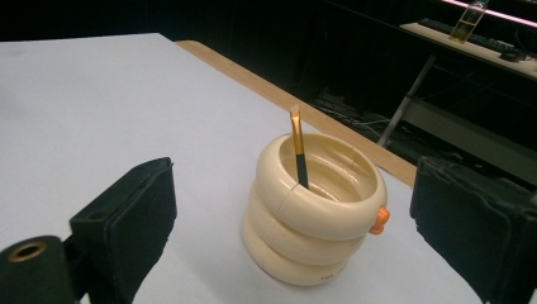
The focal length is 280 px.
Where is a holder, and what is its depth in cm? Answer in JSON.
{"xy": [313, 219], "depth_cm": 18.0}
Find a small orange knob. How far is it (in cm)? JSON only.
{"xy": [379, 219], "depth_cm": 19.0}
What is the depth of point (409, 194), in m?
0.37
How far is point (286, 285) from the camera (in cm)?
23.1
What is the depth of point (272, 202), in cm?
19.1
